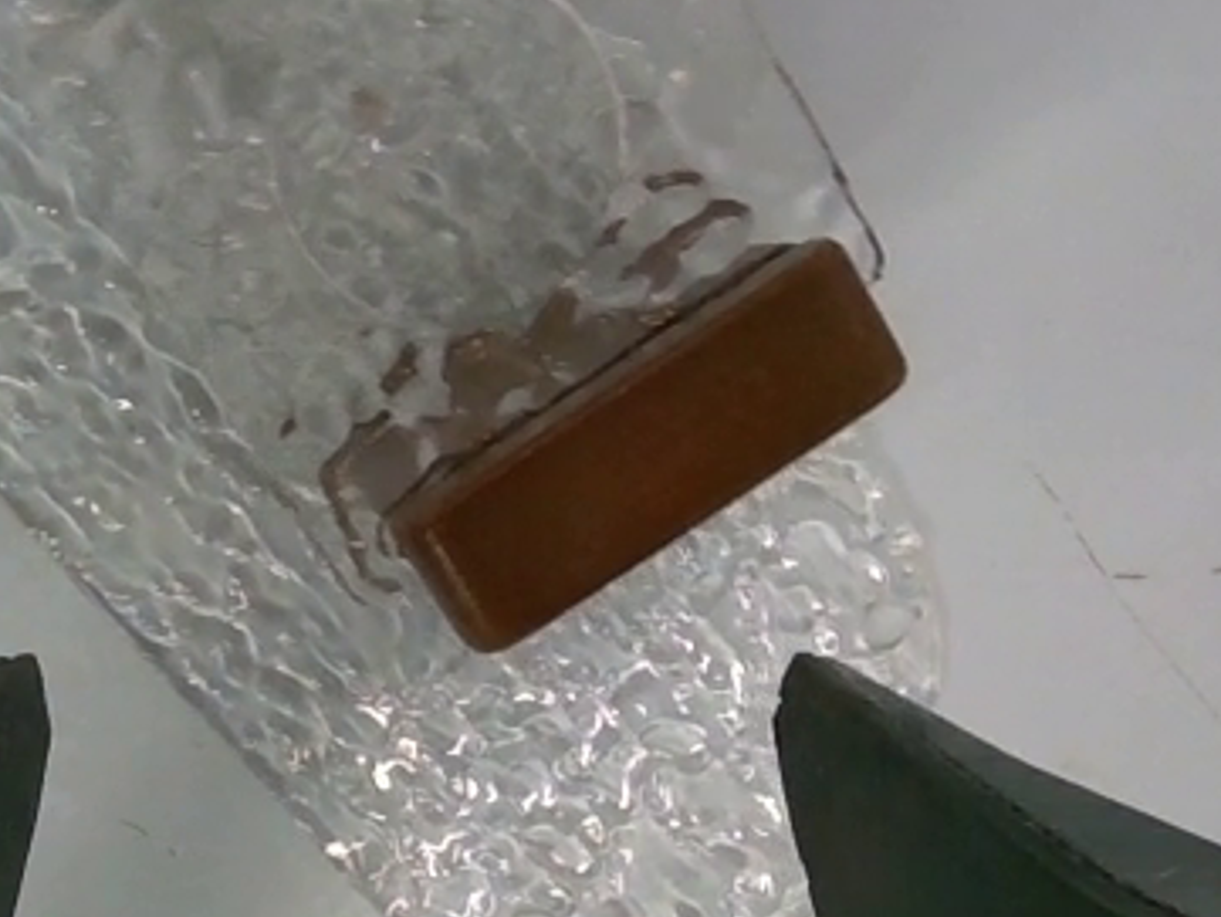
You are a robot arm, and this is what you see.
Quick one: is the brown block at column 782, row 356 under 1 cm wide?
no

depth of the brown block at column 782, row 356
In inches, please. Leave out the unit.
5.7

